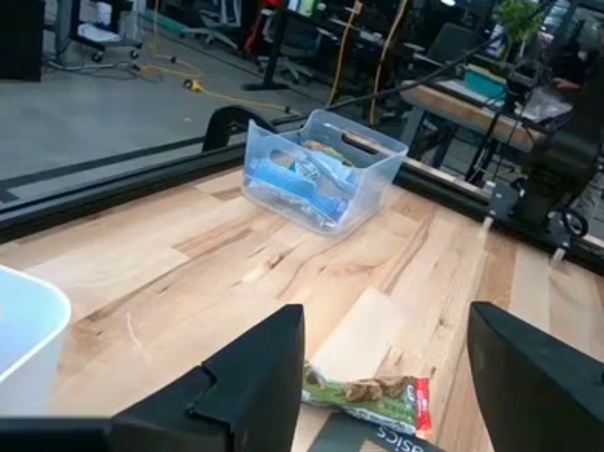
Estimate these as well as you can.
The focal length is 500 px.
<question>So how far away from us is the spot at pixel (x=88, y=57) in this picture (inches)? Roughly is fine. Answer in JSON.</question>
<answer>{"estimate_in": 158}</answer>
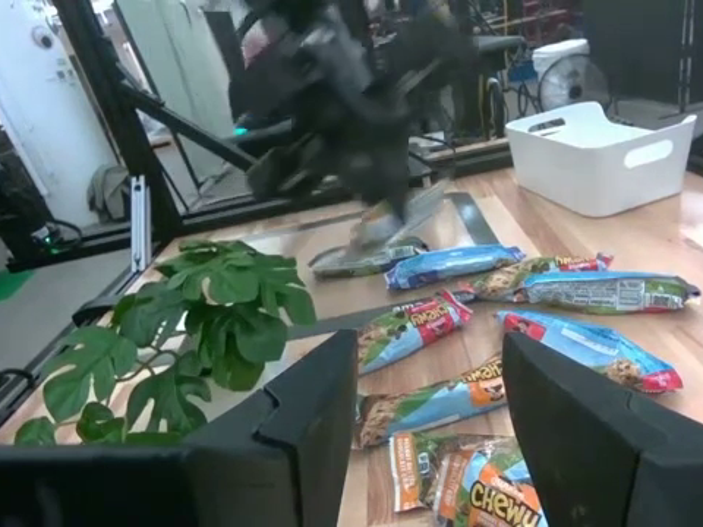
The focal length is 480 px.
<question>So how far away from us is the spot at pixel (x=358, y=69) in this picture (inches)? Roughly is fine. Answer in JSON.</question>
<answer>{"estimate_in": 12}</answer>
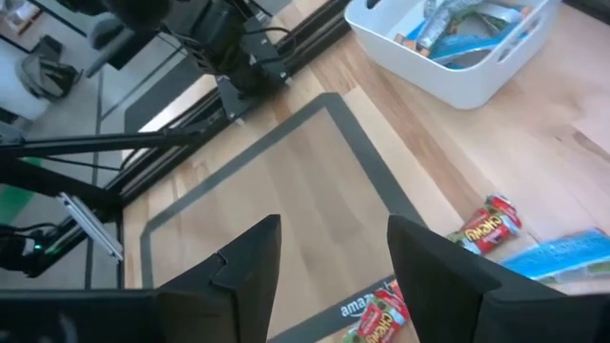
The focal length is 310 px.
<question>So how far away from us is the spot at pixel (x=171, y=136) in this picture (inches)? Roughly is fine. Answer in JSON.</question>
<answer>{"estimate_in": 20}</answer>
